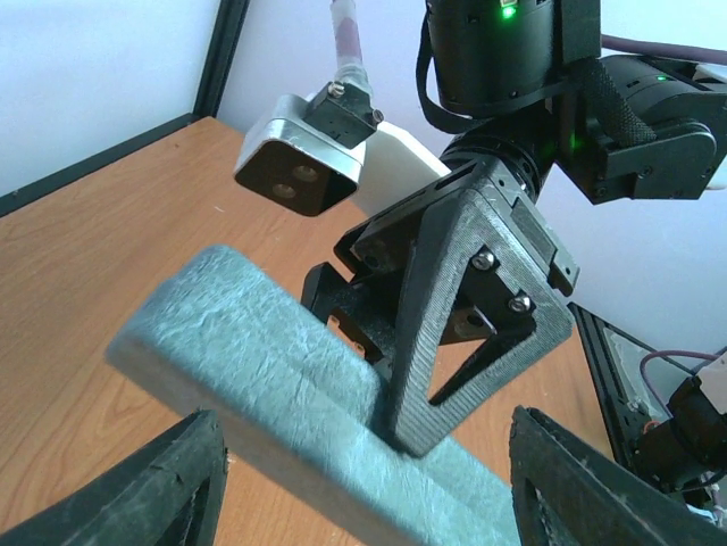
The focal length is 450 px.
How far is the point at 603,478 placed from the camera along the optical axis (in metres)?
0.06

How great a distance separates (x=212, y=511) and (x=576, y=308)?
81.0cm

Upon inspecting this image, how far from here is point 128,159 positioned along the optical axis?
537mm

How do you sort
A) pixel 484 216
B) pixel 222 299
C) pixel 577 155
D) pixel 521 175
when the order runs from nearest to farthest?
1. pixel 222 299
2. pixel 484 216
3. pixel 521 175
4. pixel 577 155

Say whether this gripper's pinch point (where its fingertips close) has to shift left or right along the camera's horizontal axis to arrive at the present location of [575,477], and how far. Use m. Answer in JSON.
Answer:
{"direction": "right", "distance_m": 0.032}

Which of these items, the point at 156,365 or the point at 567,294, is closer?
the point at 156,365

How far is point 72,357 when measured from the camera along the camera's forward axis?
33.4 centimetres

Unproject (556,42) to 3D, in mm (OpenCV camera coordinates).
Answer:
(88, -103, 197)

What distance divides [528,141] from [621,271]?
0.64 metres

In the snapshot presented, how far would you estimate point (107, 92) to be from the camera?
50.2 cm

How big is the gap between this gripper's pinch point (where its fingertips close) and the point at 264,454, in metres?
0.03

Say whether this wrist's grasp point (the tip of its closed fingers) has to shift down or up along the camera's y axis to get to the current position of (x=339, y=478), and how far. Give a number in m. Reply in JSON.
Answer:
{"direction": "down", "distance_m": 0.018}

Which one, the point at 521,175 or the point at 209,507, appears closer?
the point at 209,507

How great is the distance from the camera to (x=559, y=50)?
0.654 ft

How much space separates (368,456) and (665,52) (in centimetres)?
27.9

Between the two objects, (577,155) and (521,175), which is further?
(577,155)

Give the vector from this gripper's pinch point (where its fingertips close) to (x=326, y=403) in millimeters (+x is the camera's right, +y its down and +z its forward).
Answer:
(-10, 0, 24)

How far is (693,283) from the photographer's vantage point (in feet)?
2.40

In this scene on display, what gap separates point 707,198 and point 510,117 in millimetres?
621

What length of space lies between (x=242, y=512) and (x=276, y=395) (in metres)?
0.25

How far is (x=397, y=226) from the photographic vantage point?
0.584ft

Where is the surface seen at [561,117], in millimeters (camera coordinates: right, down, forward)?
(107, -83, 233)

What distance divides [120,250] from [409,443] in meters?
0.40

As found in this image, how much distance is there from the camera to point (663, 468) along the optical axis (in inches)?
20.11

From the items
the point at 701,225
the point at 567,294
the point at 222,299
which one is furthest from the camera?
the point at 701,225

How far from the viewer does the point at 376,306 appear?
220mm

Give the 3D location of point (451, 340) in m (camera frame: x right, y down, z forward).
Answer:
(0.042, 0.030, 0.204)
